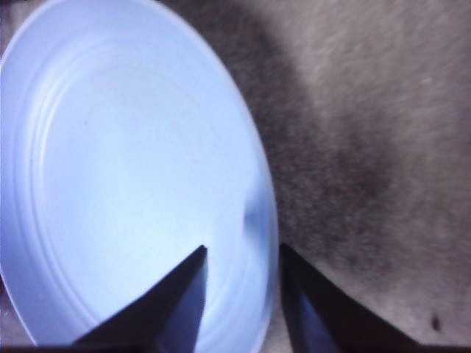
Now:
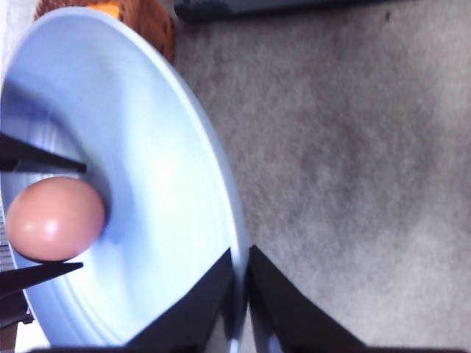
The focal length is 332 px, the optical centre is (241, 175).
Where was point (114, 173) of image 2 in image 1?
out of view
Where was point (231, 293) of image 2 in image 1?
on the gripper
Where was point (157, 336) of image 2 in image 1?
on the gripper
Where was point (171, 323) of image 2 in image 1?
on the gripper
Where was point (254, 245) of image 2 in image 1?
on the gripper
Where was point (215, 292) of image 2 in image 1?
on the gripper
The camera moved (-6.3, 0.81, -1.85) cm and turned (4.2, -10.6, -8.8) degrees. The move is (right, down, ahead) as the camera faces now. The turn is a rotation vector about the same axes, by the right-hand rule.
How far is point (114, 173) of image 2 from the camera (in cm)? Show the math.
Same point in image 1: out of view, so can't triangulate
Depth by eye: about 18.5 cm
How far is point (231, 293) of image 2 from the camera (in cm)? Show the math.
Same point in image 1: it moves with the camera, so can't triangulate
Depth by eye: about 9.3 cm
